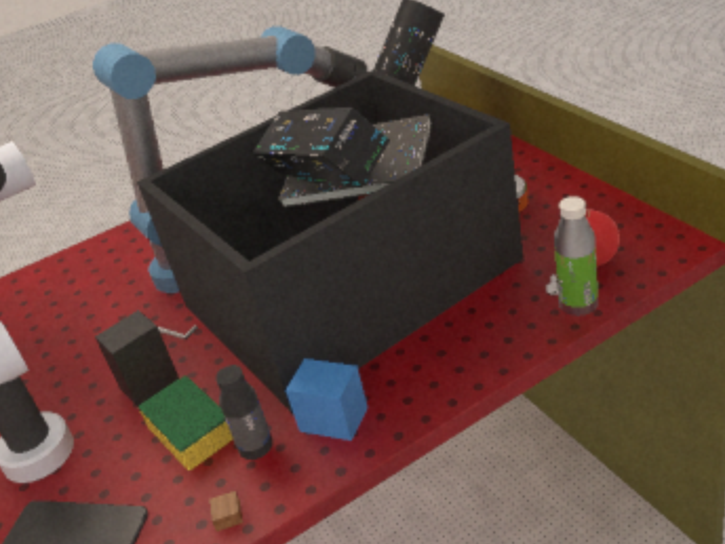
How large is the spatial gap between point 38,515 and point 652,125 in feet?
7.750

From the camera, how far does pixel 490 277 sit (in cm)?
117.2

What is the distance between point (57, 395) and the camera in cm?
116.0

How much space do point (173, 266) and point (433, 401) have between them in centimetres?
42.4

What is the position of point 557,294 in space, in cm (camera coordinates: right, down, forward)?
(26.1, 2.9, 112.3)

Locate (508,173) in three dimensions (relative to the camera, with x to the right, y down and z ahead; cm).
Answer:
(19.5, -13.0, 110.8)

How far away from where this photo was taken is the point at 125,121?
1150mm

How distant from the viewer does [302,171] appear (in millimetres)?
1112

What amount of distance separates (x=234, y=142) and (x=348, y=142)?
236mm

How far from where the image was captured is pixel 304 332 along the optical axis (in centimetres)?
100.7

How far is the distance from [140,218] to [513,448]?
0.998m

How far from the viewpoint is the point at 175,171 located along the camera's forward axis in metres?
1.143

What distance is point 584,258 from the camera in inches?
40.58

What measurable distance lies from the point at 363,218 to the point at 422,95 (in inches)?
11.03

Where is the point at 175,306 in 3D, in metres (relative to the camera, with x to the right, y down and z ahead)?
(-0.276, 0.050, 1.268)

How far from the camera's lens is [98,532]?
953 mm

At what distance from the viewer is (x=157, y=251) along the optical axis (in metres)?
1.269
